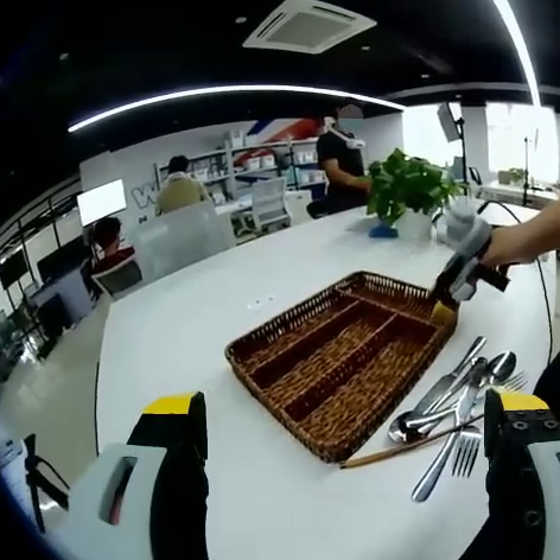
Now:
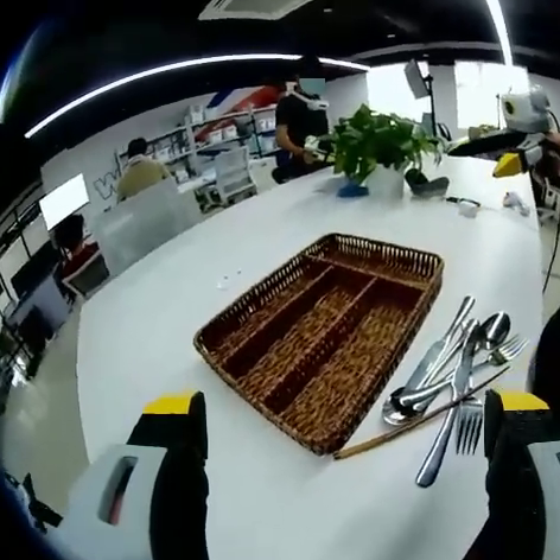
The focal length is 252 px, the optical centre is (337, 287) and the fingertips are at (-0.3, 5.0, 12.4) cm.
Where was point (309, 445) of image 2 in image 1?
[319, 451]
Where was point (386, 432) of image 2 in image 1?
[390, 448]
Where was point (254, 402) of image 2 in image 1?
[275, 409]
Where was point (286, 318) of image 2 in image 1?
[312, 342]
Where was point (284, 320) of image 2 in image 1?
[309, 344]
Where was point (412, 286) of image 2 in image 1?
[428, 324]
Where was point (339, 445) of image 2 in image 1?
[347, 455]
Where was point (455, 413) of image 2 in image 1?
[455, 437]
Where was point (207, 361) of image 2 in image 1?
[234, 371]
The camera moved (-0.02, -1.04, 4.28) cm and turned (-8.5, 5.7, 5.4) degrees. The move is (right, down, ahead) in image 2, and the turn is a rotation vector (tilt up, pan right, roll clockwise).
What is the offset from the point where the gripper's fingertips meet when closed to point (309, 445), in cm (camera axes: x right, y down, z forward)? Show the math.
In image 1: (319, 451)
Lens distortion: too large to triangulate
Depth ~ 21.3 cm
Right of the camera ~ -2.8 cm
Down from the camera ~ 15.6 cm
From the fingertips = (right, down, depth) - fingertips = (-2.8, 15.6, 21.3) - (-0.3, 5.0, 12.4) = (-2.5, 10.6, 8.9) cm
Is that point where the fingertips would close? no
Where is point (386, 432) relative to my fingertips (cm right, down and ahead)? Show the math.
In image 1: (390, 448)
Lens distortion: too large to triangulate
Depth ~ 23.7 cm
Right of the camera ~ 5.3 cm
Down from the camera ~ 15.7 cm
From the fingertips = (right, down, depth) - fingertips = (5.3, 15.7, 23.7) - (-0.3, 5.0, 12.4) = (5.6, 10.7, 11.3) cm
Is that point where the fingertips would close? no
